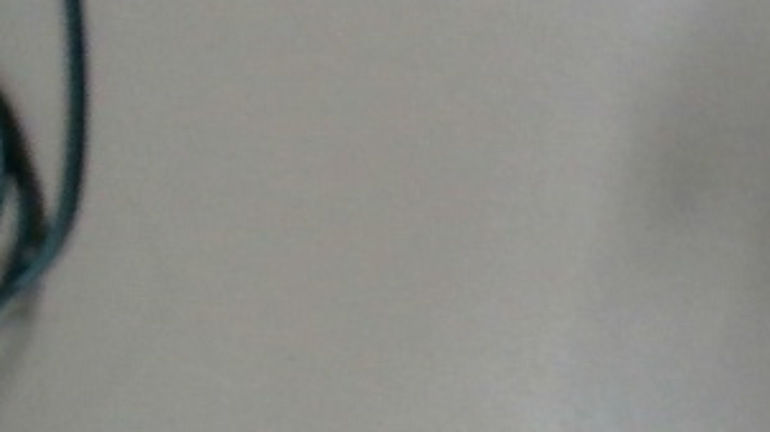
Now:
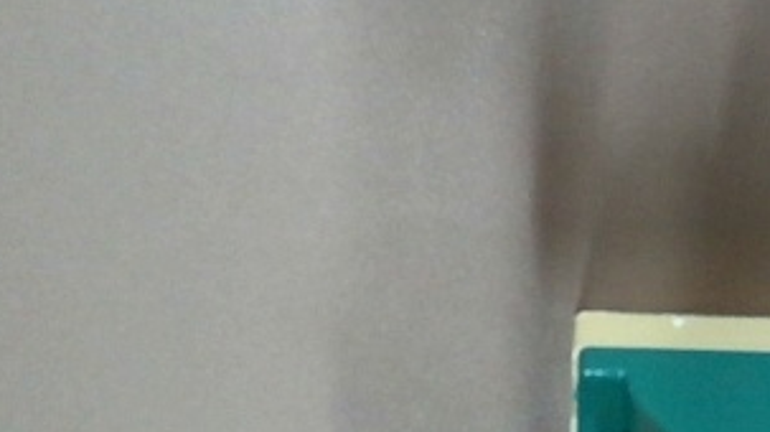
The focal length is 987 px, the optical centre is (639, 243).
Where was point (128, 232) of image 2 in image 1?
[673, 198]
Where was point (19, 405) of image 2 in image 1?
[574, 272]
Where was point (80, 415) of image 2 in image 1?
[605, 287]
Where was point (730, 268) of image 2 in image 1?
out of view
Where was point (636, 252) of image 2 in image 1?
out of view
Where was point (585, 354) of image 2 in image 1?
out of view
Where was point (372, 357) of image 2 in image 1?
out of view
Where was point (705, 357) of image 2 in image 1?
out of view
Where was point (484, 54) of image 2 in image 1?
out of view
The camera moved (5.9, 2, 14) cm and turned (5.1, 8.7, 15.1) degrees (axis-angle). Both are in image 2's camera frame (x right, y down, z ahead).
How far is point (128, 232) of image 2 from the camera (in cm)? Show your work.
Same point in image 1: (673, 198)
Lens distortion: small
Without the rotation = (673, 198) rotated by (-5.1, -8.7, -15.1) degrees = (523, 297)
Parallax in x = 523 − 128 = 395 px
Pixels from centre = 523 − 639 = -116 px
Depth = (focal length × move right − pixels from centre × move ahead) / parallax = (987 × 5.9 − (-116) × 14) / 395 = (5823.3 − (-1624)) / 395 = 7447.3 / 395 = 18.9 cm
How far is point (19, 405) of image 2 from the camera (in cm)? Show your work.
Same point in image 1: (574, 272)
Lens distortion: too large to triangulate
Estimated depth ≈ 19.9 cm
